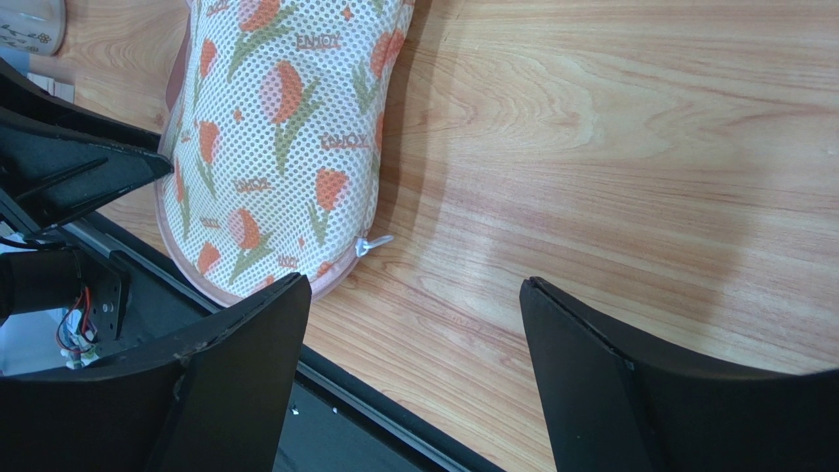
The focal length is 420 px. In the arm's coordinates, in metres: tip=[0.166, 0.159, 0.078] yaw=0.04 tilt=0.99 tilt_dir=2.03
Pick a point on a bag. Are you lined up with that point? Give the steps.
Bag: pixel (272, 138)
Spot straight below the gripper: (490, 266)
Offset right in the picture ~ -0.092 m
Offset up in the picture ~ 0.065 m
Picture right, in the arm's axes = (cos(yaw), sin(yaw)) = (cos(0.04), sin(0.04)) = (0.999, 0.040)
Picture up, in the arm's axes = (-sin(yaw), cos(yaw)) = (-0.040, 0.999)
Move = offset right * picture right + offset up * picture up = -0.092 * (0.999, 0.040) + 0.065 * (-0.040, 0.999) = (-0.095, 0.061) m
Goal = tip + move = (0.166, 0.159) + (-0.095, 0.061) = (0.071, 0.220) m
Distance to move = sqrt((-0.095)**2 + 0.061**2) = 0.113 m
Lined up (within 0.02 m)? 0.113 >= 0.02, so no
